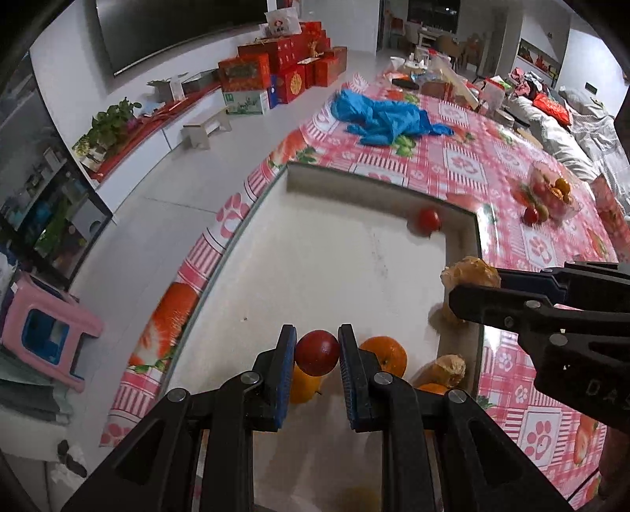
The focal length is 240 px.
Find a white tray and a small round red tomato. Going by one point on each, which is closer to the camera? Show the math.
White tray: at (327, 253), depth ≈ 22.0 cm
Small round red tomato: at (315, 354), depth ≈ 10.6 cm
Depths: 10.6 < 22.0
Closer: small round red tomato
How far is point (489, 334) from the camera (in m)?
0.18
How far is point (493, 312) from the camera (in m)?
0.09
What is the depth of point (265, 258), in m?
0.22
